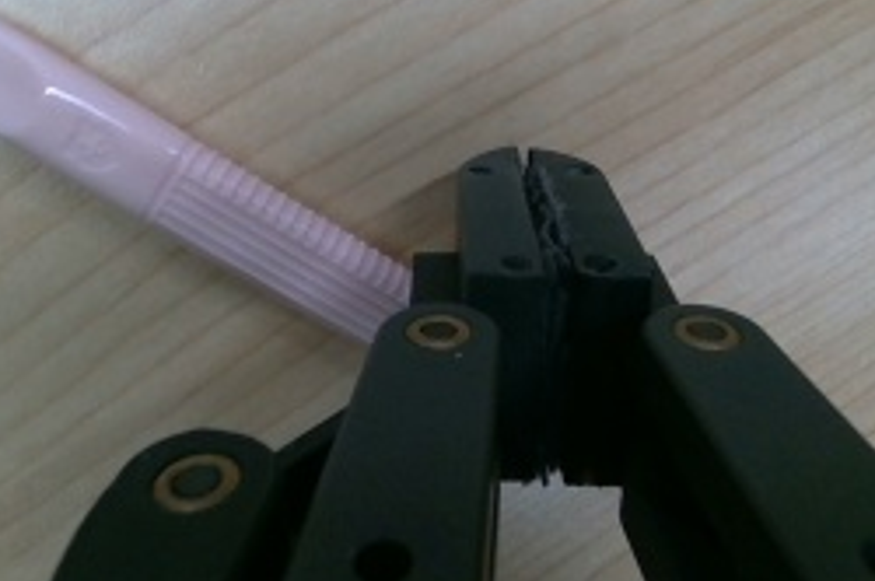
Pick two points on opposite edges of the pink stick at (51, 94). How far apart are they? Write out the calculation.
Real size ≈ 1.2 cm
Edges: (22, 144), (70, 63)
Apparent size = √((70 − 22)² + (144 − 63)²) = 94 px
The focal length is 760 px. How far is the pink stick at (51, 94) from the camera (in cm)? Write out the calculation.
Depth = focal length × real size ÷ apparent size = 760 × 1.2 ÷ 94 = 9.7 cm
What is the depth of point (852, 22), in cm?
11.5
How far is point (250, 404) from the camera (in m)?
0.107
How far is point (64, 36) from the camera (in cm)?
9.4
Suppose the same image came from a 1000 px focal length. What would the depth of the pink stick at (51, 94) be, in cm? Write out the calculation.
Depth = focal length × real size ÷ apparent size = 1000 × 1.2 ÷ 94 = 12.8 cm
